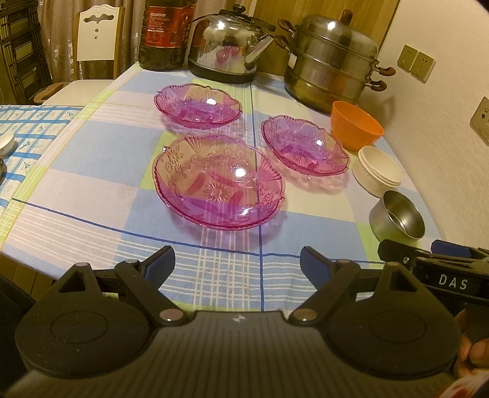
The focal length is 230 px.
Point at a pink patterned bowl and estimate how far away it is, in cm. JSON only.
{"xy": [216, 181], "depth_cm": 35.2}
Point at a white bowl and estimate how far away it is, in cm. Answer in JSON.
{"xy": [379, 162], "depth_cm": 46.9}
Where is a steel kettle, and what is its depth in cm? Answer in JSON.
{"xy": [228, 44], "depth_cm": 55.1}
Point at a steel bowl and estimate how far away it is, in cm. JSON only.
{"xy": [406, 226], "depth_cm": 36.3}
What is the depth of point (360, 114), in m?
0.540
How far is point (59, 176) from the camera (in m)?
0.278
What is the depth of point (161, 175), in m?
0.293
